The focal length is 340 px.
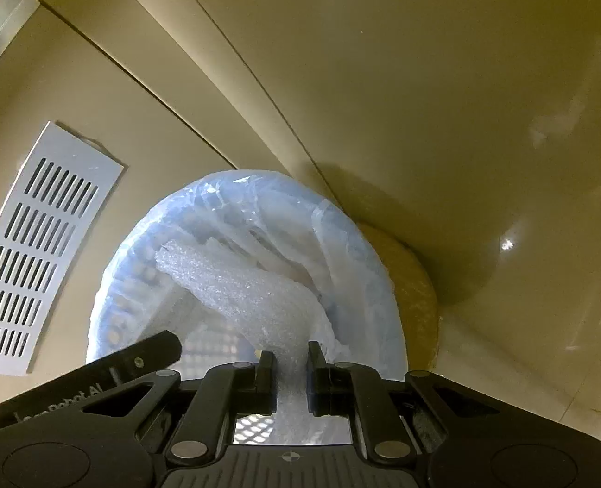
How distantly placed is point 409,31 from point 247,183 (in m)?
0.15

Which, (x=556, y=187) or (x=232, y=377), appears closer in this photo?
(x=232, y=377)

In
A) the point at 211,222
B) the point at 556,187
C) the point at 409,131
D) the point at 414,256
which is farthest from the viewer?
the point at 414,256

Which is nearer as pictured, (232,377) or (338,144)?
(232,377)

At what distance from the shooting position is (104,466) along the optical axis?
0.04 meters

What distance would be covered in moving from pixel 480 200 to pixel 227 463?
0.18 m

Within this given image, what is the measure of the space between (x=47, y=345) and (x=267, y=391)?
295 mm

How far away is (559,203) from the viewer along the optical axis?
11.8cm

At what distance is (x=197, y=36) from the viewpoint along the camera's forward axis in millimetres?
202

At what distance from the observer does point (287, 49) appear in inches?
6.33

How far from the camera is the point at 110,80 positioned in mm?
205

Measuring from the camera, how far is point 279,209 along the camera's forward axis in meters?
0.22

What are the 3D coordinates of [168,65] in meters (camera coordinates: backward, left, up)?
(-0.236, 0.103, 0.145)

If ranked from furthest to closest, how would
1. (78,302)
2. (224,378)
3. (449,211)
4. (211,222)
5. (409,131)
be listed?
(78,302) → (211,222) → (449,211) → (409,131) → (224,378)

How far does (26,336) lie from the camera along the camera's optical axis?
0.23m

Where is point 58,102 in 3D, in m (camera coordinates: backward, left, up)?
(-0.180, 0.164, 0.102)

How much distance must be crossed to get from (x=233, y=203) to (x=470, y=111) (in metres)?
0.17

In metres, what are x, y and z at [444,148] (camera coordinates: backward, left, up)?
(-0.157, -0.071, 0.048)

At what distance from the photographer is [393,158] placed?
0.677 ft

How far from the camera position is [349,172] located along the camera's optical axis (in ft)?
0.94

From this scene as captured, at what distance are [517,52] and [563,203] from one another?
7.4cm

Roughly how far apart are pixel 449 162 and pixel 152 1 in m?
0.21
